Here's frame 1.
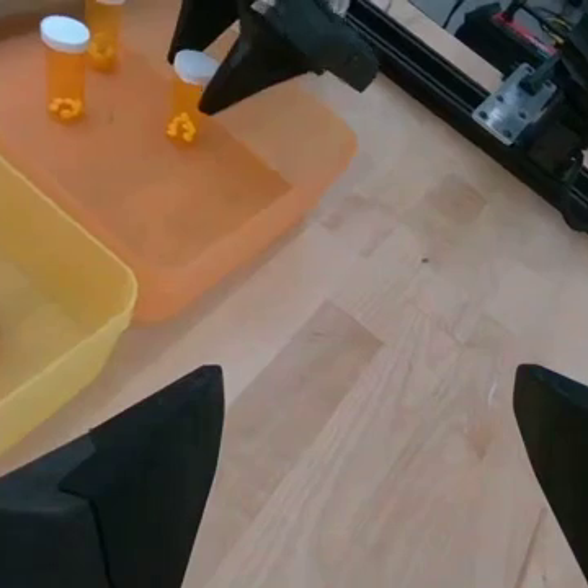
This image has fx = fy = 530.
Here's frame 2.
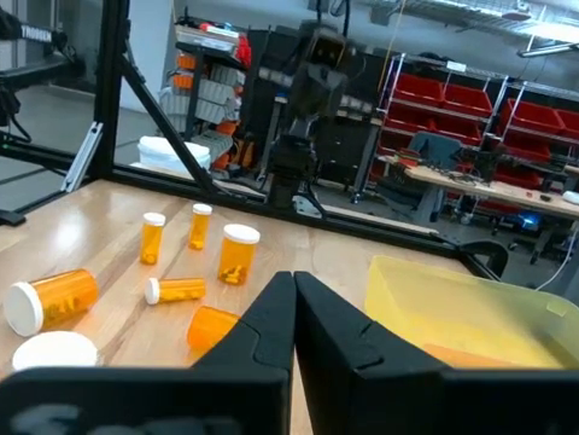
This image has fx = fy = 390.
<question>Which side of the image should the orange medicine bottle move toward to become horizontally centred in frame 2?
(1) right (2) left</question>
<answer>1</answer>
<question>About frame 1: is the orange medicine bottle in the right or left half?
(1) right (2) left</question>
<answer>2</answer>
